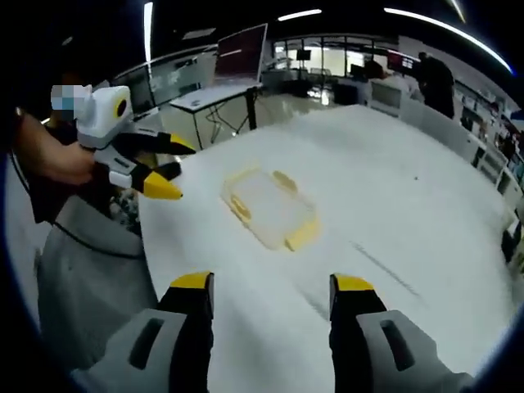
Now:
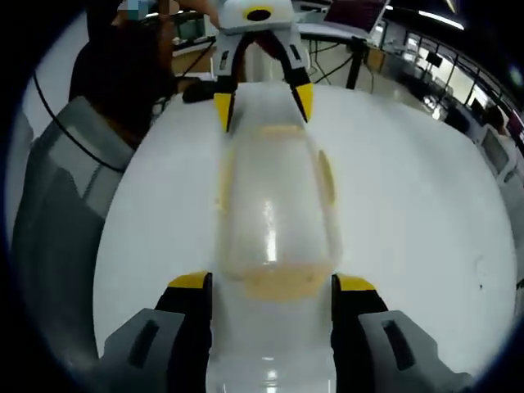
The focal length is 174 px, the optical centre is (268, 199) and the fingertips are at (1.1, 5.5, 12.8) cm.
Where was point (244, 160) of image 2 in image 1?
[239, 193]
